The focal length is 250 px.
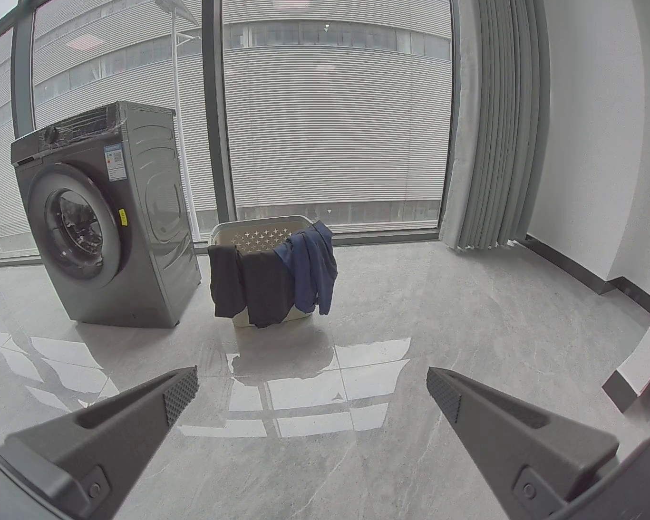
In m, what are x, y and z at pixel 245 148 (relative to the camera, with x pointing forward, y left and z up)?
(1.300, 0.453, 0.646)

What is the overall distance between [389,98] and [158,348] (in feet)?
5.657

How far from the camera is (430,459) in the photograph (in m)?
0.491

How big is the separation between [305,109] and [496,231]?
55.82 inches

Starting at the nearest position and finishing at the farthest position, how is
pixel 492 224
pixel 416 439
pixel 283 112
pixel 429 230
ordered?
pixel 416 439 < pixel 283 112 < pixel 492 224 < pixel 429 230

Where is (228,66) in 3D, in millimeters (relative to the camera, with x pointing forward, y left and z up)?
(1069, 515, 1065)

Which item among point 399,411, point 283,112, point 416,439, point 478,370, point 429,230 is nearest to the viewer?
point 416,439

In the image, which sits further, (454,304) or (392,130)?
(392,130)

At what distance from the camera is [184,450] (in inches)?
18.90

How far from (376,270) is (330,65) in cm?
117.9

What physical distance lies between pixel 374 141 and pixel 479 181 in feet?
2.188

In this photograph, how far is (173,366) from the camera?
0.714 m

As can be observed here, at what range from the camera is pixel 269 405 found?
63.3cm

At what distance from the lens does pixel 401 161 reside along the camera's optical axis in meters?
1.487

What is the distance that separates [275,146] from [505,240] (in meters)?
1.632

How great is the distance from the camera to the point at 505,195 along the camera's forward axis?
135.5 centimetres

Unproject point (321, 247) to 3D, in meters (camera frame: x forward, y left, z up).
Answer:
(0.815, 0.012, 0.040)

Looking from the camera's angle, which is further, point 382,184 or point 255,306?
point 382,184

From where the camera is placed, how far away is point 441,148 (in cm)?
148.3

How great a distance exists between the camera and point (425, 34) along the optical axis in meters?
1.124

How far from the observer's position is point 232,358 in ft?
2.532

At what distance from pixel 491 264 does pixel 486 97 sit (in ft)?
3.165
